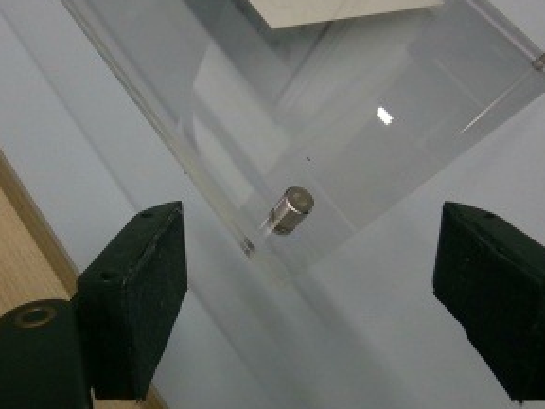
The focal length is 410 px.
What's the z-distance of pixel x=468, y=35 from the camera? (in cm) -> 23.9 cm
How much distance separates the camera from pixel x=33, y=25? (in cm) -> 16.4 cm
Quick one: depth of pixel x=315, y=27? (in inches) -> 8.1 in
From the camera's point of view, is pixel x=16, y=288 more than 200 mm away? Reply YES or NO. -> NO
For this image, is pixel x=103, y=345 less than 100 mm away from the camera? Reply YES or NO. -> YES
